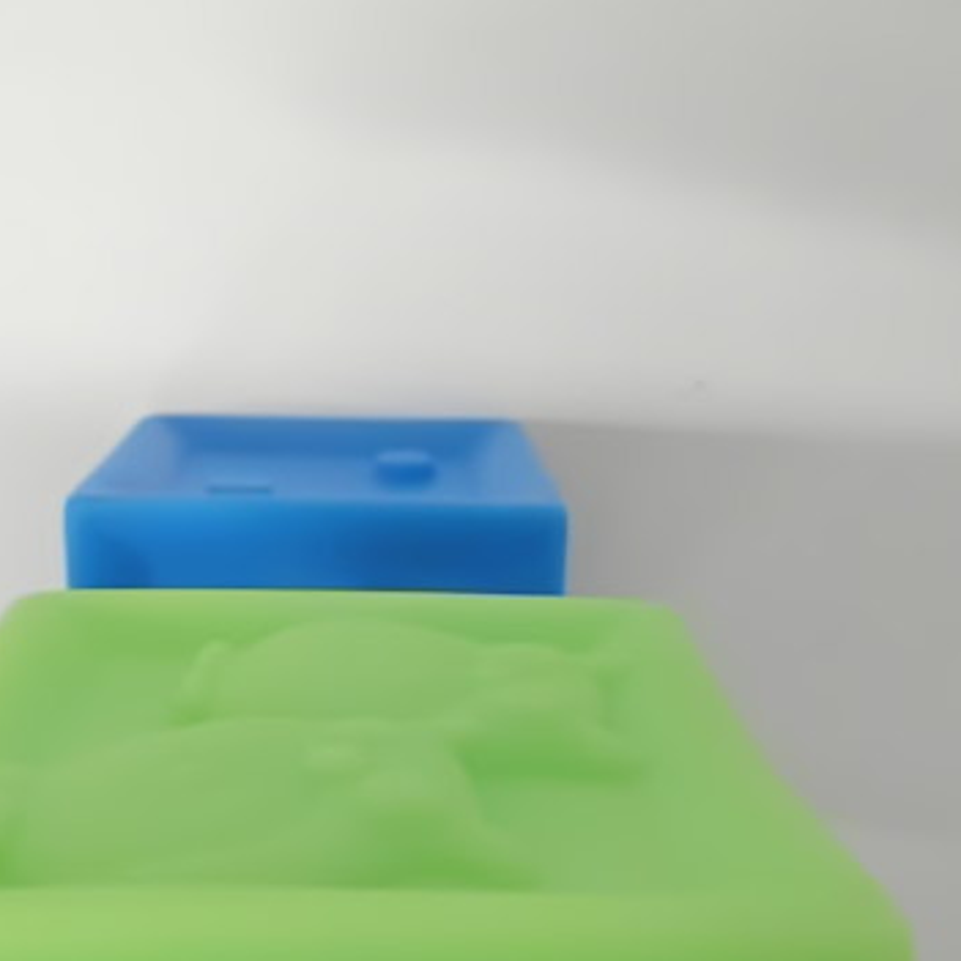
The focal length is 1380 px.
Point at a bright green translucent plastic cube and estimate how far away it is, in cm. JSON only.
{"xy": [269, 921], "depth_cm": 7.0}
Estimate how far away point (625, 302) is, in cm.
19.3
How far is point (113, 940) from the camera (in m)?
0.069
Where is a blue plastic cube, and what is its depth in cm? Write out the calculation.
Pixel: (203, 502)
Edge pixels: (69, 500), (562, 507)
Apparent size = √((562 - 69)² + (507 - 500)²) = 493 px
Physical size ≈ 5.3 cm
Depth = focal length · physical size / apparent size = 1380 · 5.3 / 493 = 14.8 cm
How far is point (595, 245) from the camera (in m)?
0.191
